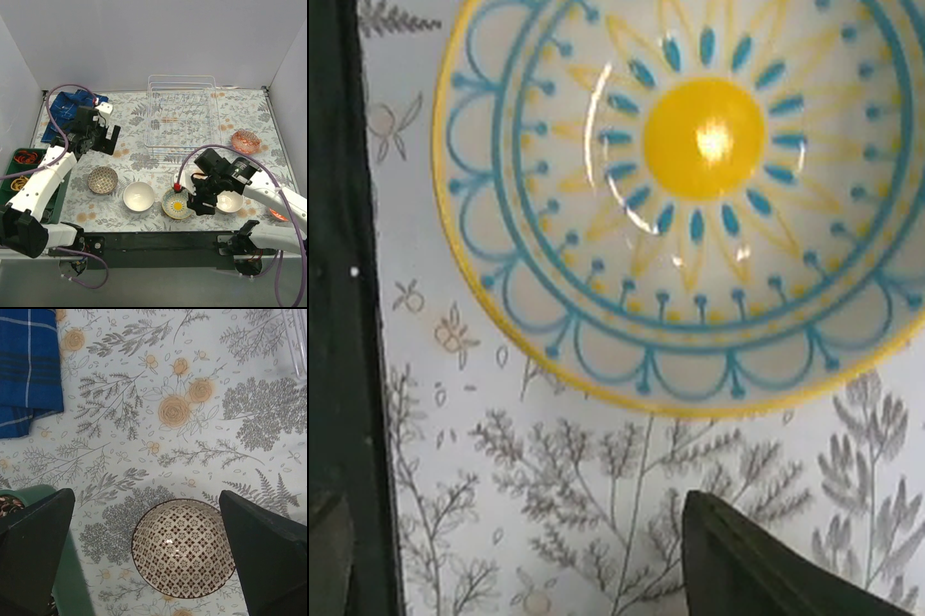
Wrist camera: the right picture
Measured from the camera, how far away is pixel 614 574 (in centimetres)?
27.8

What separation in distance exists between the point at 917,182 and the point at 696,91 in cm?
6.0

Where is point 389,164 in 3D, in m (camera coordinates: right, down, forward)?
(-0.065, -0.040, 0.246)

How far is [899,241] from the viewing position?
0.212 m

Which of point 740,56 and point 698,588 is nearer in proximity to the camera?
point 698,588

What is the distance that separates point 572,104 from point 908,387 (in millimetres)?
126

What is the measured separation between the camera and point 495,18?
0.630ft

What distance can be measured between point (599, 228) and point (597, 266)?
0.035 feet

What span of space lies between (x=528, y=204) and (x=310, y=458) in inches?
4.63

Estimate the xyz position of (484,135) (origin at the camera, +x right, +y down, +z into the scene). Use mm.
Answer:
(-31, -39, 203)

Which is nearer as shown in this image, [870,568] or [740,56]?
[740,56]

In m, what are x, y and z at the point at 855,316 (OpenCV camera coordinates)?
(0.055, 0.003, 0.210)

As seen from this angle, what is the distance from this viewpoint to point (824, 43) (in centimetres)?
22.7

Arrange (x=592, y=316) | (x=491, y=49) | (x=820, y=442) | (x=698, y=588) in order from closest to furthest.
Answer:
(x=698, y=588) < (x=491, y=49) < (x=592, y=316) < (x=820, y=442)

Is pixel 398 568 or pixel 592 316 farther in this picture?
pixel 398 568

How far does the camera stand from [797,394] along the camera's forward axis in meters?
0.204

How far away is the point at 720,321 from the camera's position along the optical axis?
0.753ft

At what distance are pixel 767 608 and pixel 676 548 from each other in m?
0.183

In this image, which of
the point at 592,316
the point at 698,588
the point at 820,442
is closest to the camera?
the point at 698,588

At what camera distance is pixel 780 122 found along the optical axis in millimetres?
235

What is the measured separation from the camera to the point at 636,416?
0.264 m

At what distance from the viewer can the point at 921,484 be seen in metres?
0.269

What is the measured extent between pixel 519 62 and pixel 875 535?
177 mm
